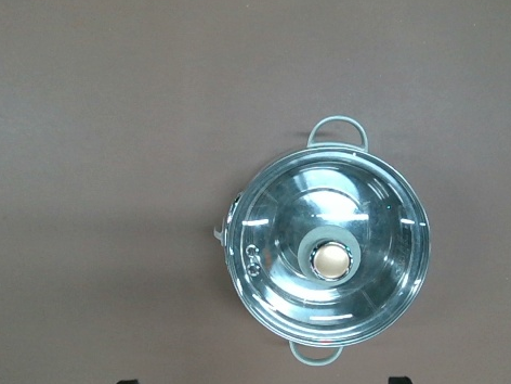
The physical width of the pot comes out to 23.9 centimetres.
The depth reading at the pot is 44.4 centimetres.
